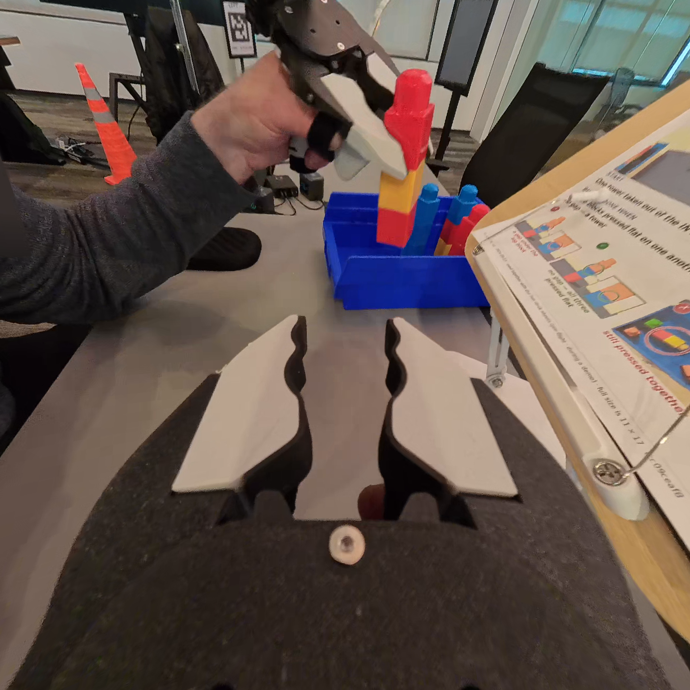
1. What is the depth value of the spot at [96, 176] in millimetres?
Roughly 2395 mm from the viewpoint.
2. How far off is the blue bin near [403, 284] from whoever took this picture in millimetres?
The camera is 425 mm from the blue bin near [403, 284].
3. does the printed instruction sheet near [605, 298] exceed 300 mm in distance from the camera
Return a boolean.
False
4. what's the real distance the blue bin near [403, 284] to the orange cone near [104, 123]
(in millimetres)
The distance is about 2766 mm.
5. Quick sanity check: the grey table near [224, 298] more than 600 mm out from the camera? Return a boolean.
False
